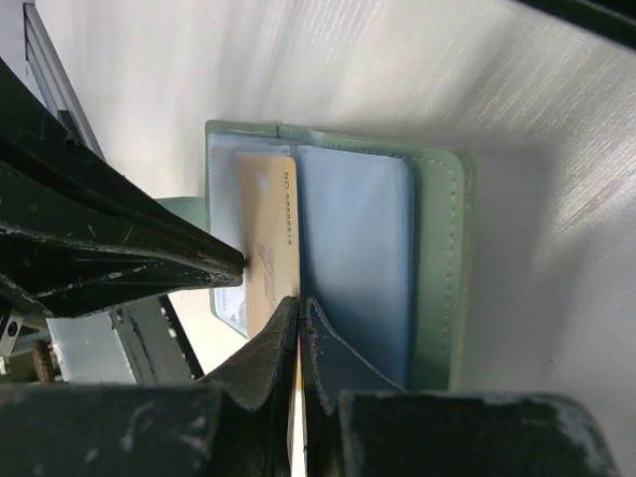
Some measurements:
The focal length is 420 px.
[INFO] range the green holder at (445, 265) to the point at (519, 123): 38 millimeters
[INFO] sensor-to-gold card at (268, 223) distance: 160 millimeters
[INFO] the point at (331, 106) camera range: 143 millimeters
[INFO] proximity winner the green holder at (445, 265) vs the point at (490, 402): The point at (490, 402)
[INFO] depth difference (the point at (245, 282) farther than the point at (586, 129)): 97 millimeters
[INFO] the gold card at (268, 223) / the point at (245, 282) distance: 37 millimeters
